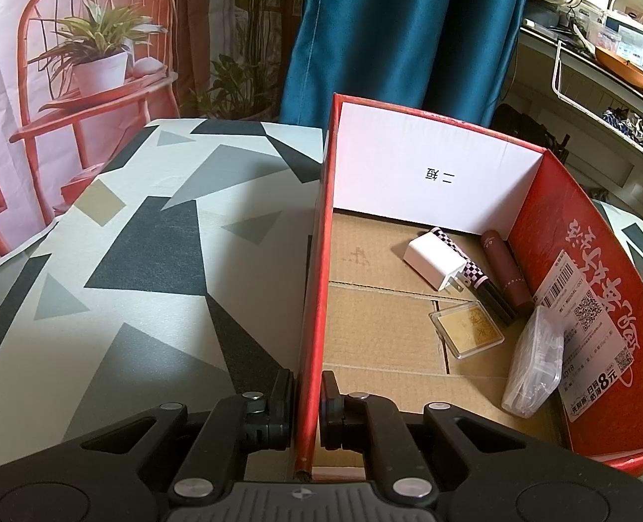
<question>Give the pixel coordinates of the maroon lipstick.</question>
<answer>(507, 268)</answer>
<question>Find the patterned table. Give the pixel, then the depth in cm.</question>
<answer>(137, 263), 28.8 centimetres</answer>
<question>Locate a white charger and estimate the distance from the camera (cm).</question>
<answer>(433, 259), 28.7 centimetres</answer>
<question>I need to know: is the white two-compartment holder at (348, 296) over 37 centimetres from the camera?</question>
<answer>Not in view</answer>
